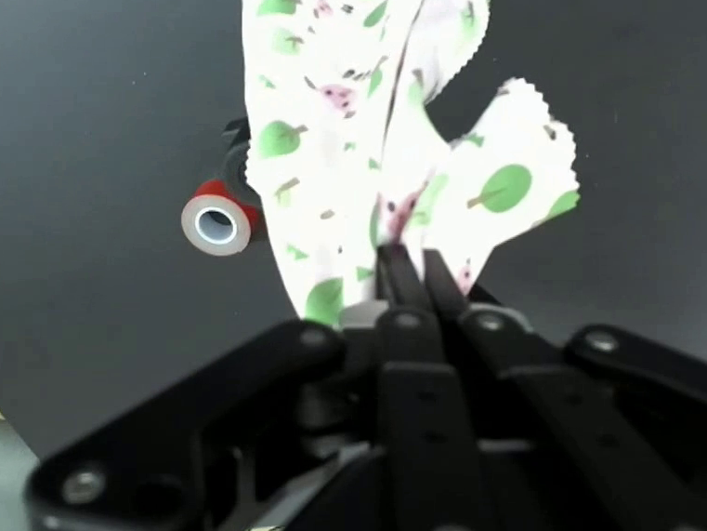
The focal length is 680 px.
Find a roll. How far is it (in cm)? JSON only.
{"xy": [221, 220], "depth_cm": 50.8}
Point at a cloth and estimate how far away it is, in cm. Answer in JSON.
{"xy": [357, 206], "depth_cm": 17.4}
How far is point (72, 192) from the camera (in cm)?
53.8
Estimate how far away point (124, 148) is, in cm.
50.8
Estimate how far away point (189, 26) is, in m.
0.449
